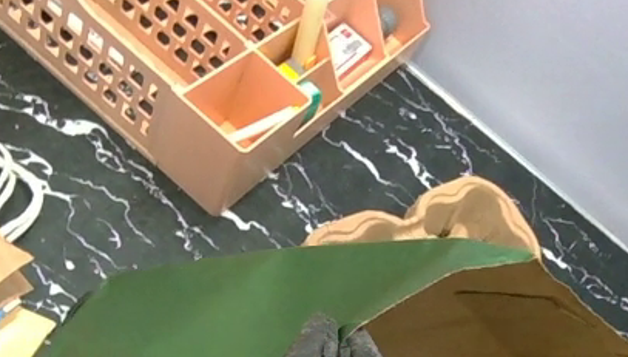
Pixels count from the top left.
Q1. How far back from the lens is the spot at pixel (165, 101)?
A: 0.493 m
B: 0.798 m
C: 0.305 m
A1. A

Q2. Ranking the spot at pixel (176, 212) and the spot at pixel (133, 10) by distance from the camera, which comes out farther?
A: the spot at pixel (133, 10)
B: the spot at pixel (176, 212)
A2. A

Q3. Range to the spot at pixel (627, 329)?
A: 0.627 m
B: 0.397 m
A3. A

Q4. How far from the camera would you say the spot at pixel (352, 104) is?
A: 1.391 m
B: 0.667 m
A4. B

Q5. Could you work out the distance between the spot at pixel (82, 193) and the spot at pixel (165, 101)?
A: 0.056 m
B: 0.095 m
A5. B

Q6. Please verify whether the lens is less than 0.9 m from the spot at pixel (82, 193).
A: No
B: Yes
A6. B

